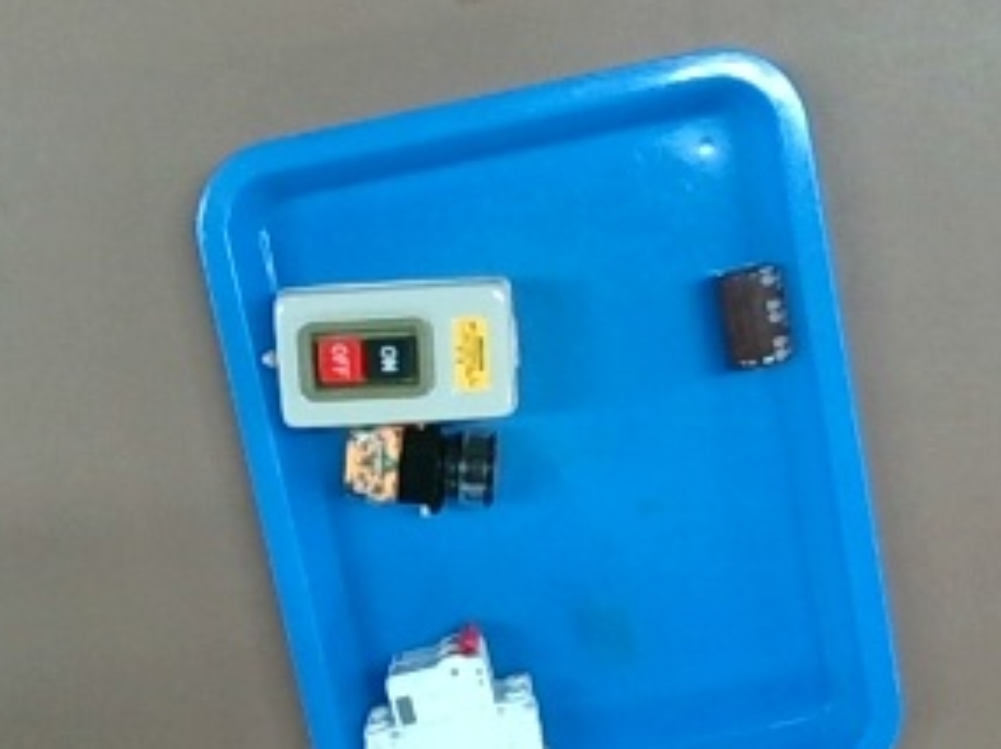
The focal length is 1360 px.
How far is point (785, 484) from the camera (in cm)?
61.8
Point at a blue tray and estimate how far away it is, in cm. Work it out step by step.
Location: (673, 565)
Edges: (260, 516), (852, 405)
Size in the image = sqrt((852 - 260)**2 + (516 - 405)**2) = 602 px
Physical size ~ 26.1 cm
Distance = focal length * physical size / size in the image = 1360 * 26.1 / 602 = 59.0 cm
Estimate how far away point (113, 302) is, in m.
0.613
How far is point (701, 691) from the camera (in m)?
0.635
